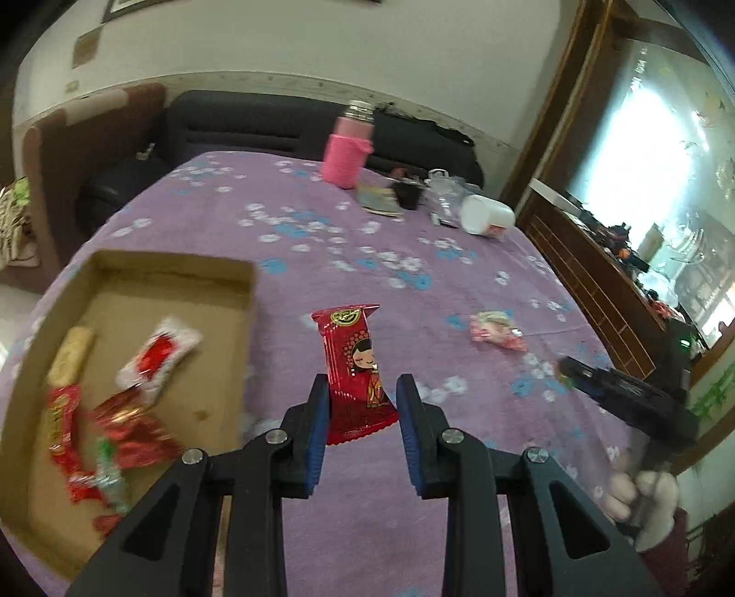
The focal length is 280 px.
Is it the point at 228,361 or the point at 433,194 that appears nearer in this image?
the point at 228,361

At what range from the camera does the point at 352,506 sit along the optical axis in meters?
0.164

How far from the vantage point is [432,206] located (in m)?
0.574

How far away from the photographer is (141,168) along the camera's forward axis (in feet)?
2.924

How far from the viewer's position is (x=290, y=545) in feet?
0.429

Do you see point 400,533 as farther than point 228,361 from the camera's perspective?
No

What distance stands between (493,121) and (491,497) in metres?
1.984

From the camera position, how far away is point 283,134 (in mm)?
1174

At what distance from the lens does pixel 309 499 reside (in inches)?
6.30

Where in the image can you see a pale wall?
(321, 41)

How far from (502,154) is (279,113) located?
4.657 feet

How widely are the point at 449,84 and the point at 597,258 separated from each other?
1.260 meters

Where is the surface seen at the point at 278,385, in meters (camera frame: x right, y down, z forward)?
(-0.070, 0.062, 0.218)

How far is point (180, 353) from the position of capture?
0.626 feet

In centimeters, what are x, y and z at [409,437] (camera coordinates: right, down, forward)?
(1.5, 4.2, 8.6)

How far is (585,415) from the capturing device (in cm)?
28.7

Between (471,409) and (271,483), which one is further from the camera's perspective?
(471,409)

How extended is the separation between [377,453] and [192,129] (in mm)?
1610
